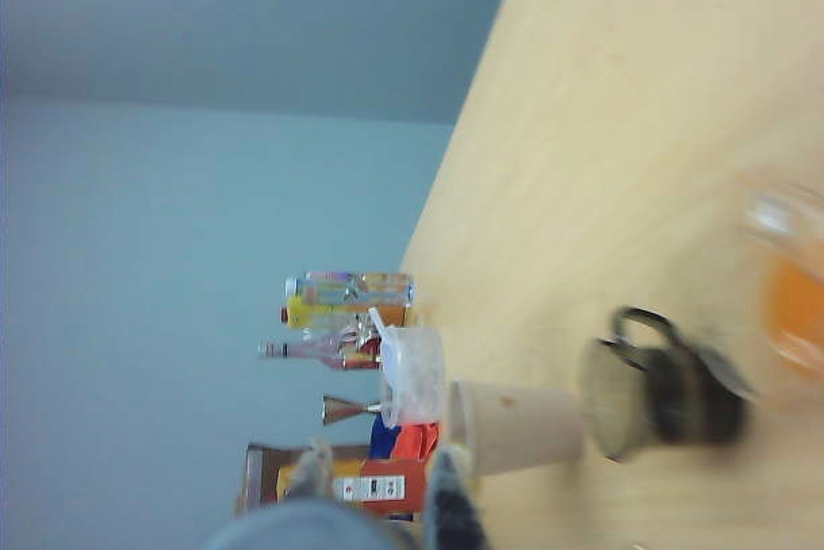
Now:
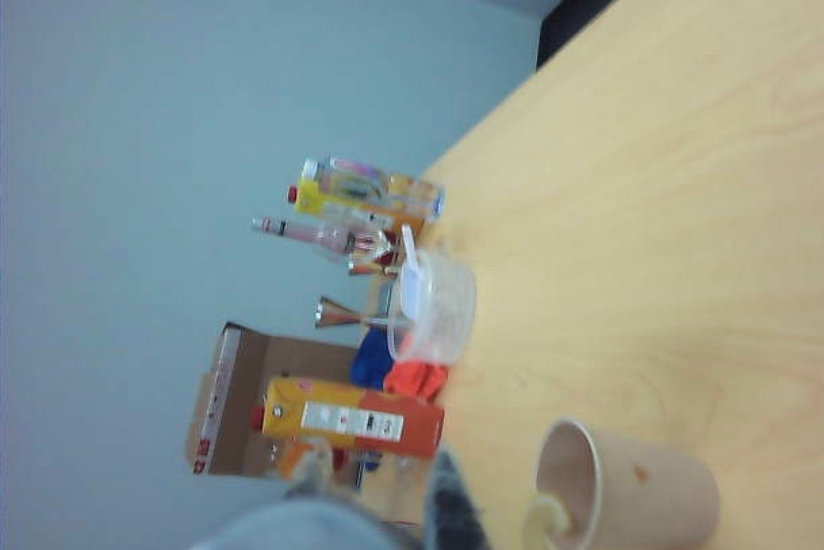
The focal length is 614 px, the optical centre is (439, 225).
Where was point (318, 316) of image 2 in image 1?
[323, 414]
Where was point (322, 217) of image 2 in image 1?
[313, 327]
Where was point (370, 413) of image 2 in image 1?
[372, 479]
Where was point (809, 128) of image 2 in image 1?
[565, 126]
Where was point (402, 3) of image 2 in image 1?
[370, 140]
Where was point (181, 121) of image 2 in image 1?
[194, 288]
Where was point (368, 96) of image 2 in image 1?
[357, 226]
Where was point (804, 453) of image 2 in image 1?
hidden
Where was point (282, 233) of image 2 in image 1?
[285, 355]
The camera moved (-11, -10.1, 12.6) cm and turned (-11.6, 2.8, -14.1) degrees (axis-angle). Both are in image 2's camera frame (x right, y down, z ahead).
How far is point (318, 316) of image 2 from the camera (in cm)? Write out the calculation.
Match in image 1: (323, 414)
Lens distortion: small
Without the rotation = (323, 414) rotated by (11.6, -2.8, 14.1) degrees = (270, 251)
Disparity in y = 251 - 316 = -65 px
Pixels from centre = 251 - 225 = 26 px
Depth = (focal length · move down - pixels from centre · move ahead) / disparity = (614 · (-10.1) - 26 · 12.6) / (-65) = (-6201.4 - 327.6) / (-65) = -6529 / (-65) = 100.4 cm
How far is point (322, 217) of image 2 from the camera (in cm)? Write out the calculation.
Match in image 1: (313, 327)
Lens distortion: small
Without the rotation = (313, 327) rotated by (11.6, -2.8, 14.1) degrees = (277, 166)
Disparity in y = 166 - 217 = -51 px
Pixels from centre = 166 - 225 = -59 px
Depth = (focal length · move down - pixels from centre · move ahead) / disparity = (614 · (-10.1) - (-59) · 12.6) / (-51) = (-6201.4 - (-743.4)) / (-51) = -5458 / (-51) = 107.0 cm
